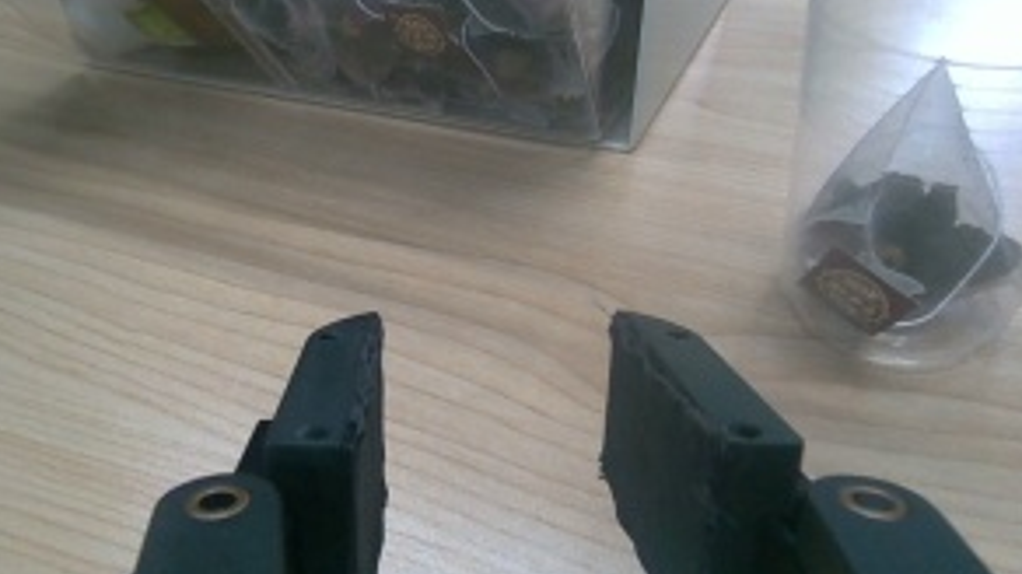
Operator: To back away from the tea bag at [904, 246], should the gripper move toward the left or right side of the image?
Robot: Left
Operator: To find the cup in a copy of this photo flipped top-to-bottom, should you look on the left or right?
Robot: Right
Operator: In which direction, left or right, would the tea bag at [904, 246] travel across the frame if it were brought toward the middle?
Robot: Left
